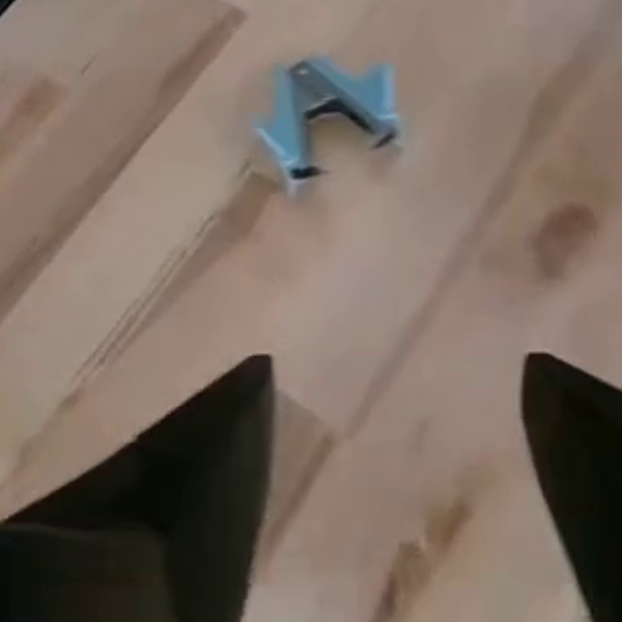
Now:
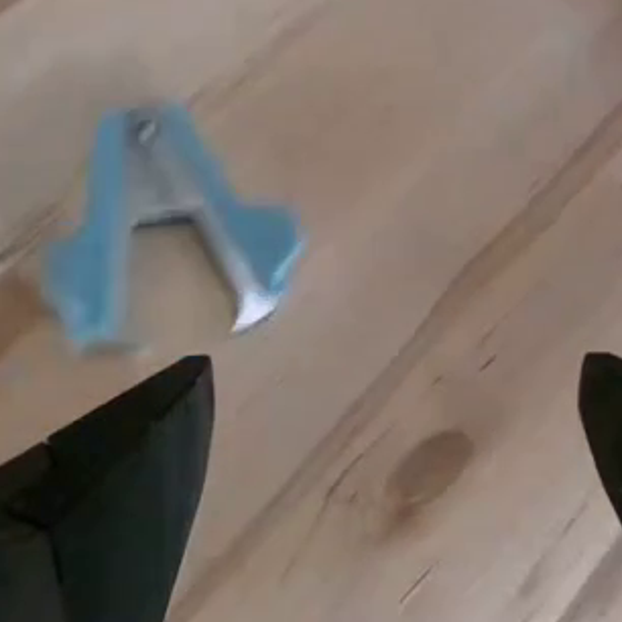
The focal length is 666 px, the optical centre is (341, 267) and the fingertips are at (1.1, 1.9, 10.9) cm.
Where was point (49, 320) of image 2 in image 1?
[278, 190]
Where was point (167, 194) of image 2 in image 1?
[319, 94]
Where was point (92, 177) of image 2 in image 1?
[275, 98]
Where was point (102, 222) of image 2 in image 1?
[284, 114]
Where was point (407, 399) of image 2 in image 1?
[525, 190]
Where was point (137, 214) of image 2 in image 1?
[304, 107]
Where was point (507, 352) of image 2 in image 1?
[599, 146]
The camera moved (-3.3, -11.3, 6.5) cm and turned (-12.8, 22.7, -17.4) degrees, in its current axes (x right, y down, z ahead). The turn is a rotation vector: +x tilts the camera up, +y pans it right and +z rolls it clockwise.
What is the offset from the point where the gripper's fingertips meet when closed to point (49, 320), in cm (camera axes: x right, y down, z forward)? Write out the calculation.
In image 1: (278, 190)
Lens distortion: small
Without the rotation = (278, 190) rotated by (12.8, -22.7, 17.4) degrees = (34, -51)
Disparity in y = -51 - 320 = -371 px
Pixels from centre = -51 - 267 = -318 px
Depth = (focal length * move down - pixels from centre * move ahead) / disparity = (666 * (-11.3) - (-318) * 6.5) / (-371) = (-7525.8 - (-2067)) / (-371) = -5458.8 / (-371) = 14.7 cm
Right of the camera = (x - centre x) * depth / focal length = (49 - 341) * 14.7 / 666 = -6.4 cm
Down from the camera = (y - centre y) * depth / focal length = (320 - 267) * 14.7 / 666 = 1.2 cm
From the fingertips = (right, down, depth) - fingertips = (-6.4, 1.2, 14.7) - (1.1, 1.9, 10.9) = (-7.5, -0.7, 3.8) cm
Between the fingers? no
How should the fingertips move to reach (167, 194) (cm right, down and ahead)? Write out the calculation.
In image 1: (319, 94)
Lens distortion: small
Without the rotation = (319, 94) rotated by (12.8, -22.7, 17.4) degrees = (115, -143)
Disparity in y = -143 - 194 = -337 px
Pixels from centre = -143 - 267 = -410 px
Depth = (focal length * move down - pixels from centre * move ahead) / disparity = (666 * (-11.3) - (-410) * 6.5) / (-337) = (-7525.8 - (-2665)) / (-337) = -4860.8 / (-337) = 14.4 cm
Right of the camera = (x - centre x) * depth / focal length = (167 - 341) * 14.4 / 666 = -3.8 cm
Down from the camera = (y - centre y) * depth / focal length = (194 - 267) * 14.4 / 666 = -1.6 cm
From the fingertips = (right, down, depth) - fingertips = (-3.8, -1.6, 14.4) - (1.1, 1.9, 10.9) = (-4.9, -3.5, 3.5) cm
Between the fingers? no
